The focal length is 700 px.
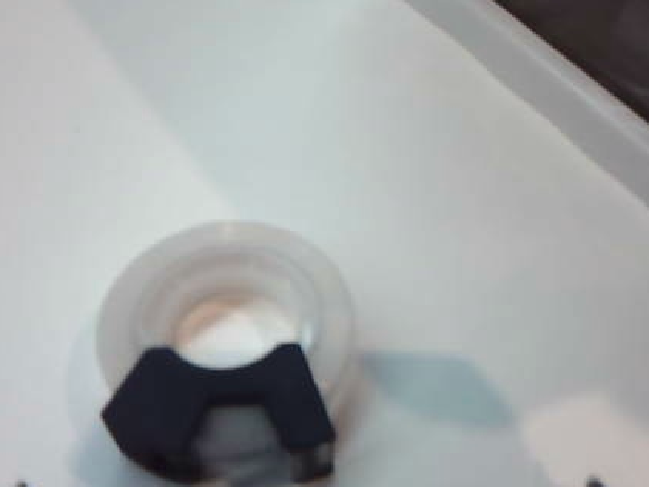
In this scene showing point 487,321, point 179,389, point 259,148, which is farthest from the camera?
point 259,148

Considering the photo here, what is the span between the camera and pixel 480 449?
0.137 m

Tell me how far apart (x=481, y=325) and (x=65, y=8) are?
0.495 feet

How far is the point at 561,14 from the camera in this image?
17.0cm

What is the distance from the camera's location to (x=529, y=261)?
0.534 feet

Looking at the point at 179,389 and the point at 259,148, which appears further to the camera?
the point at 259,148

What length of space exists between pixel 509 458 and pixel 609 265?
55mm

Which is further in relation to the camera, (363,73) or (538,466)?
(363,73)

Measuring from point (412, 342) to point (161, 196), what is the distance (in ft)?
0.229

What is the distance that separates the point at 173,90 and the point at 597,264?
0.119m

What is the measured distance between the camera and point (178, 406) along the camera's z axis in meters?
0.124

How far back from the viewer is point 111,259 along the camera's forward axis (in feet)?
0.527

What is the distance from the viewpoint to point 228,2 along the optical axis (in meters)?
0.214

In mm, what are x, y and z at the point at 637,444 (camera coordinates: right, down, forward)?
(63, 40, 137)

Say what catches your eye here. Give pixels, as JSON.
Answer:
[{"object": "transparent tape", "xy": [227, 378]}]

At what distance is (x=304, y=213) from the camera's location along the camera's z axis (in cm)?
16.9

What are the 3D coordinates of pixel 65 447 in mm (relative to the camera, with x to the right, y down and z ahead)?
(-48, 38, 136)

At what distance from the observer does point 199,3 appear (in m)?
0.213
